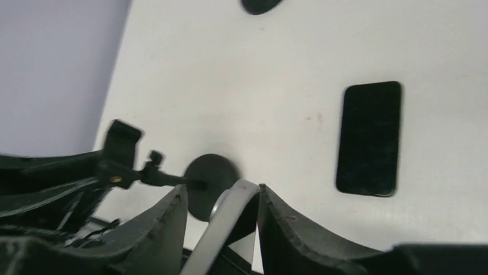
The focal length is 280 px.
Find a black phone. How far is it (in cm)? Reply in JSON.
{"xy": [367, 170], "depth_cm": 34.3}
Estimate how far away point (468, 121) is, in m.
0.301
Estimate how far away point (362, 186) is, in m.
0.342
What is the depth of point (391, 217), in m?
0.322
